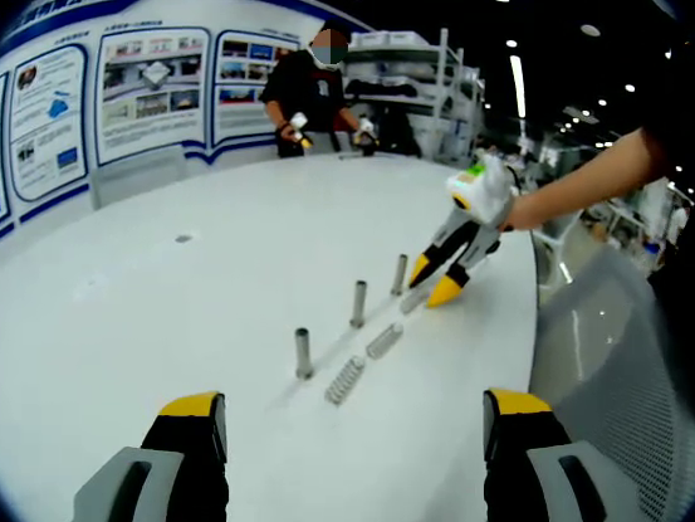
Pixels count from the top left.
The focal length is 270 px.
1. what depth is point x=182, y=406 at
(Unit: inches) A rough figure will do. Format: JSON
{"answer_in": 3}
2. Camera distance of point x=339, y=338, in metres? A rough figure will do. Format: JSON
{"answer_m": 0.28}
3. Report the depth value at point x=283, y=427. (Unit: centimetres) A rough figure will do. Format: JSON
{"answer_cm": 19}
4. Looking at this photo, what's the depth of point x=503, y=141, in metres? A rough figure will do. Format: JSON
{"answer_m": 3.81}
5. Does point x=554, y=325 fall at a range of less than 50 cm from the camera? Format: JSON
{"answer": true}
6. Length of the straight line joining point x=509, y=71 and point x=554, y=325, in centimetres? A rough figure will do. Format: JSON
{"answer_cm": 530}
